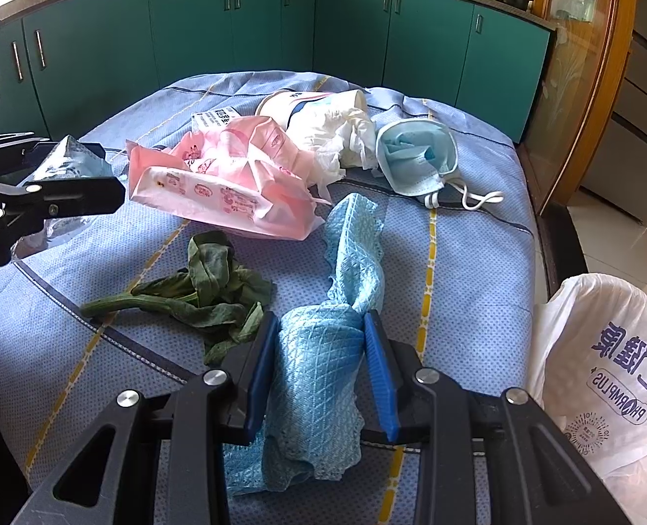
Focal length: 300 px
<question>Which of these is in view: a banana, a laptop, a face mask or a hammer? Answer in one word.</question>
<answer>Mask</answer>
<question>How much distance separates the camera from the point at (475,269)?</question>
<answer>17.7cm</answer>
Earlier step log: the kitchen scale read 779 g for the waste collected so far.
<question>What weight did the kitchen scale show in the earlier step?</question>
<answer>The kitchen scale showed 779 g.</answer>
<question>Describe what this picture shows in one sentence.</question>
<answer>A black gripper with blue pads is at a light blue cloth on a covered table scattered with wilted leaves, crumpled packaging, tissue and a face mask, with green cabinets behind.</answer>
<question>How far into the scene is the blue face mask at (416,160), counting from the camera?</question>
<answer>19.8cm</answer>
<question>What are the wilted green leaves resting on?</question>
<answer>The blue patterned table covering</answer>
